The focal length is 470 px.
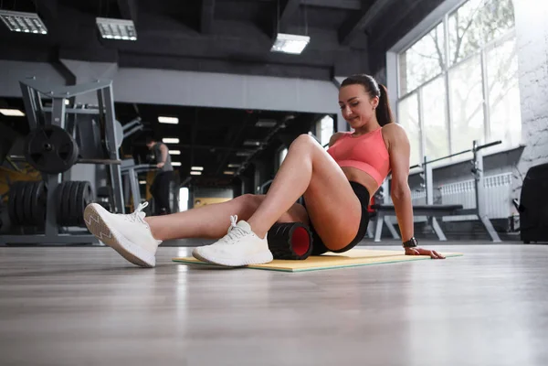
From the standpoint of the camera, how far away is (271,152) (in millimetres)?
14547

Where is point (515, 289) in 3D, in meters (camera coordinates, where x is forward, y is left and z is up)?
(0.97, -0.49, -0.22)

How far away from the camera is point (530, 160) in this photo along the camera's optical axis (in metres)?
4.58

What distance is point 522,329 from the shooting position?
57 cm

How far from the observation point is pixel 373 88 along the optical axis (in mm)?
1750

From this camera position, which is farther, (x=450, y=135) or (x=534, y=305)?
(x=450, y=135)

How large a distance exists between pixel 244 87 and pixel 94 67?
7.44 feet

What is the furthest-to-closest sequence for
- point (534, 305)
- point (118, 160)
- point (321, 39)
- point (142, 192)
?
point (142, 192) → point (321, 39) → point (118, 160) → point (534, 305)

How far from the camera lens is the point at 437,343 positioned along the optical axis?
0.50m

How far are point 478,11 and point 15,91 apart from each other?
6.34 metres

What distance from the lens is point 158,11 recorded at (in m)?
7.07

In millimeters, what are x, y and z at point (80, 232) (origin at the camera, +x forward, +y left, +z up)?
(4906, 2003, -516)

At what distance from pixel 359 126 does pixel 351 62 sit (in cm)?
632

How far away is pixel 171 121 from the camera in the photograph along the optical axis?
10.9 metres

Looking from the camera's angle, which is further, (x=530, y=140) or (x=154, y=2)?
(x=154, y=2)

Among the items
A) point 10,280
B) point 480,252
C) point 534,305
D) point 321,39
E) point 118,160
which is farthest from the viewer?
point 321,39

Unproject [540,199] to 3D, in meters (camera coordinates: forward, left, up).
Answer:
(3.87, -2.17, -0.13)

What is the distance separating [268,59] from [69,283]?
22.5 feet

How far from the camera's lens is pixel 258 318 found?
0.64 meters

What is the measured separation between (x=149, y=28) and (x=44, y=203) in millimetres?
4087

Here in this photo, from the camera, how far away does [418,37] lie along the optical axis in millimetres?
6852

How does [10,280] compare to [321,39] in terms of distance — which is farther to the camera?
[321,39]

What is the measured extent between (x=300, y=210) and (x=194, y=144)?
1241 cm
